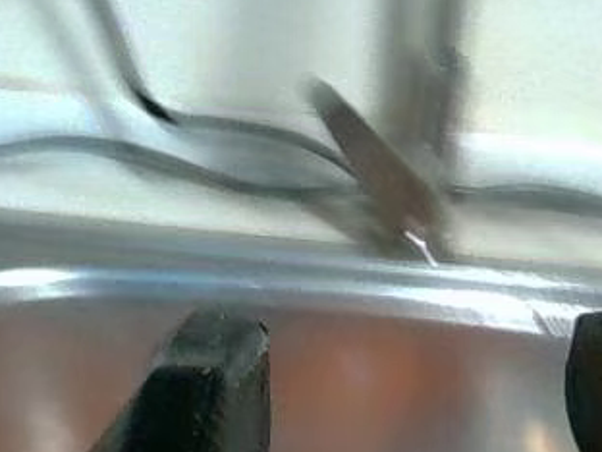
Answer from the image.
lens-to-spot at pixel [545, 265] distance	14.7 in
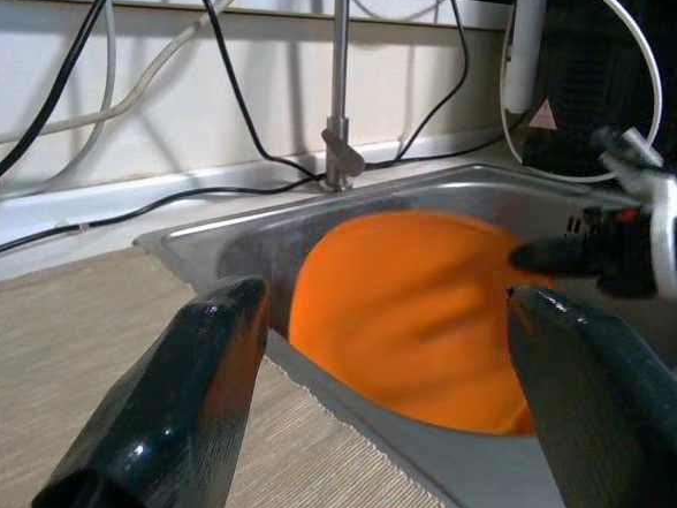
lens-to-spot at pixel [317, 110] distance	24.0 in
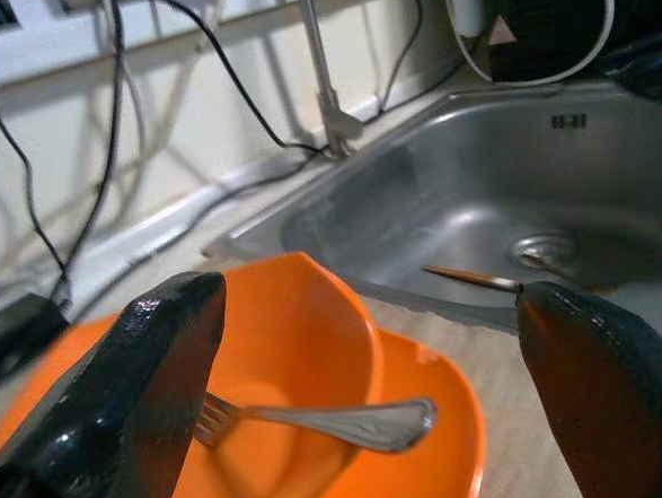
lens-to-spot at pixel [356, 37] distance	27.8 in
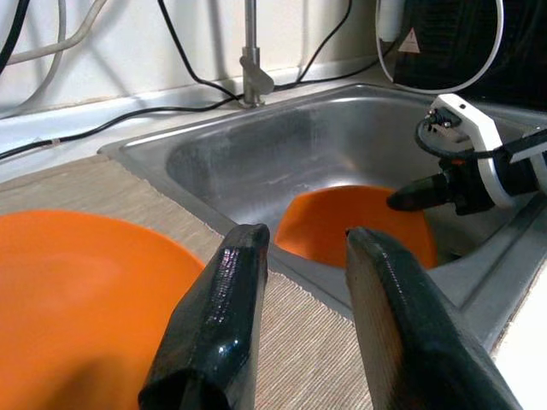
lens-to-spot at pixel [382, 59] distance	27.6 in
